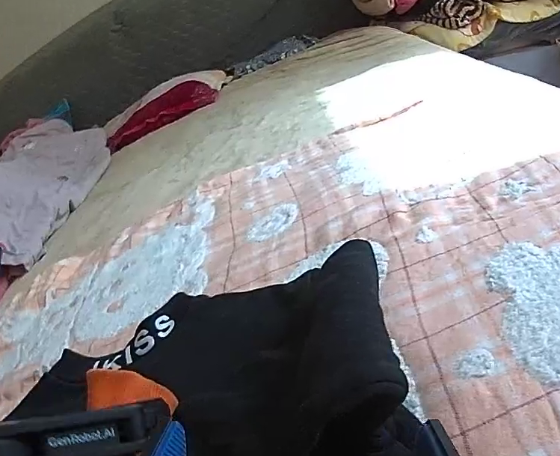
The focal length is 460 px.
**Question:** What is the distance between the camera and the spot at [142, 227] in m? Roughly is fine. Return JSON.
**Answer:** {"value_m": 0.67}

**Question:** What is the distance between the camera and the spot at [447, 201] in m? Roughly is fine. Return JSON.
**Answer:** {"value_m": 0.38}

**Question:** What is the distance between the camera and the spot at [374, 302] in m? Roughly is fine. Return JSON.
**Answer:** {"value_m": 0.25}

**Question:** What is the distance between the camera and the spot at [243, 19] in m? Roughly is fine. Return JSON.
**Answer:** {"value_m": 1.87}

**Question:** What is the distance between the camera and the spot at [452, 188] in m? Roughly is fine. Return JSON.
**Answer:** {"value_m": 0.40}

**Question:** What is the distance between the camera and the spot at [176, 328] in m? Roughly is fine. Return JSON.
**Answer:** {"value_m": 0.37}

**Question:** Give me the range from the camera to the spot at [7, 79]. Give it in m. Roughly is fine. Return JSON.
**Answer:** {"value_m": 1.99}

